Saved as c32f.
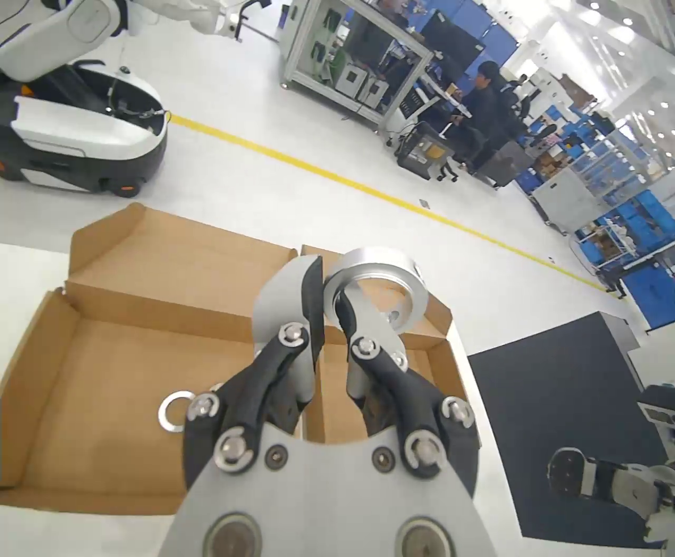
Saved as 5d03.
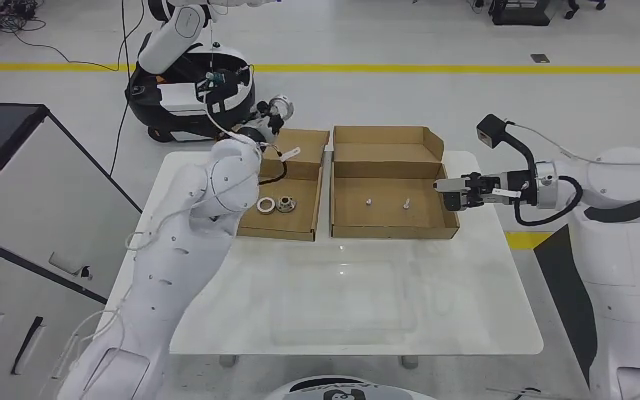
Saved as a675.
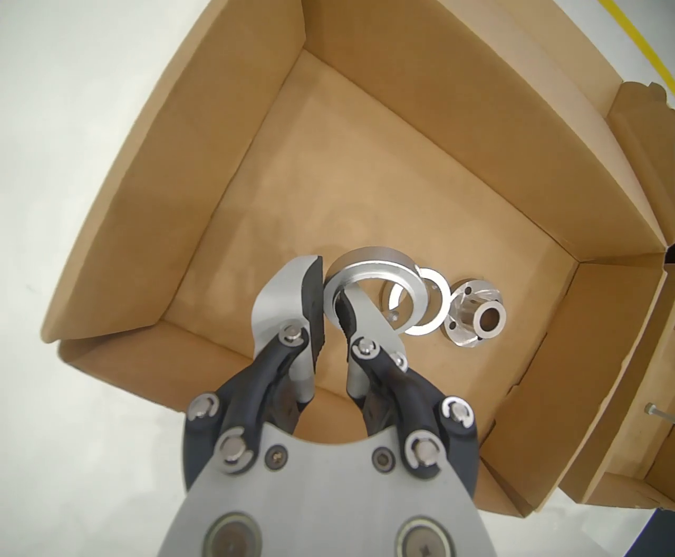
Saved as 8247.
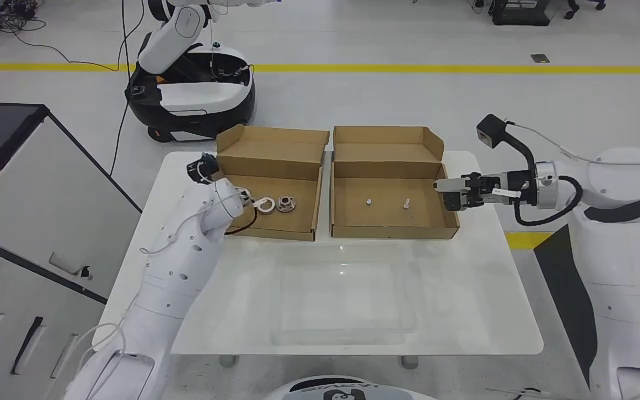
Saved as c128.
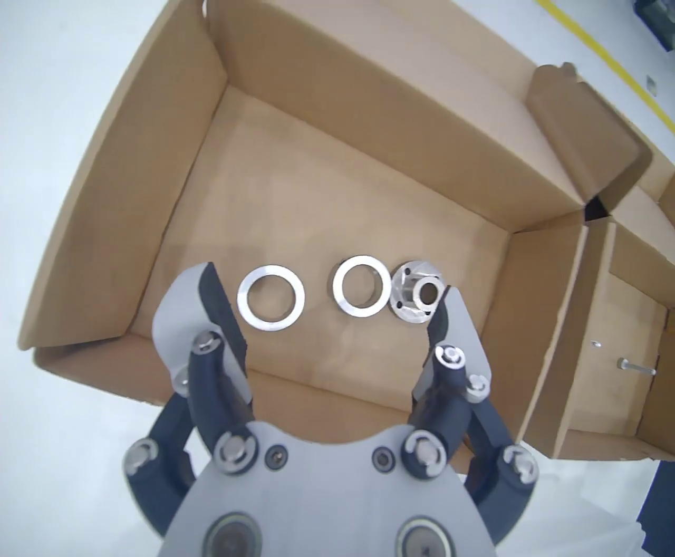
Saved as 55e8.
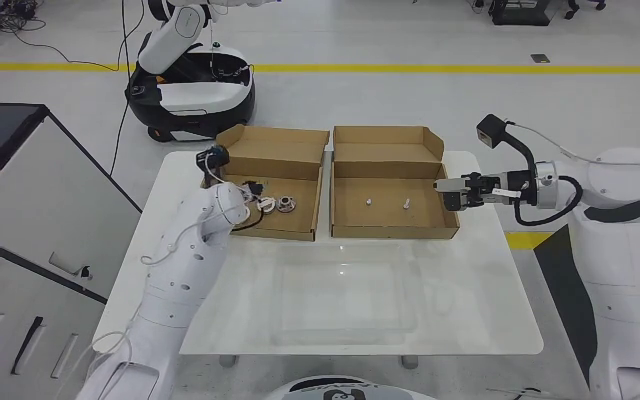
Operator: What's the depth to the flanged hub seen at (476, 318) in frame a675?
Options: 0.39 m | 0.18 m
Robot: 0.18 m
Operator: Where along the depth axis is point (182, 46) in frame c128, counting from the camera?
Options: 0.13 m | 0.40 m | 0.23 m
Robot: 0.13 m
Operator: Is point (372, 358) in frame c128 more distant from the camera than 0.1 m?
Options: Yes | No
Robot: Yes
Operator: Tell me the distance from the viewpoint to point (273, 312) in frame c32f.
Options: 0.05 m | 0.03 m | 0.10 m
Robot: 0.10 m
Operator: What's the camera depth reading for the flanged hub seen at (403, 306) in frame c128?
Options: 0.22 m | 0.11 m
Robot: 0.22 m
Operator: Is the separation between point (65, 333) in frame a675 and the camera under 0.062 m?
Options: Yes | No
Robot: No
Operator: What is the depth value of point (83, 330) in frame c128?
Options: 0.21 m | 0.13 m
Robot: 0.13 m
